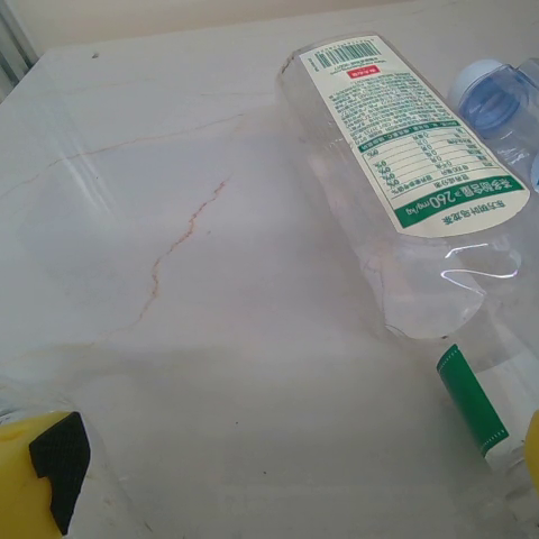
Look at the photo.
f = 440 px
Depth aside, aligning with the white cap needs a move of 82 mm right and 66 mm up.
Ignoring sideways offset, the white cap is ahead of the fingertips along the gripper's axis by 161 mm.
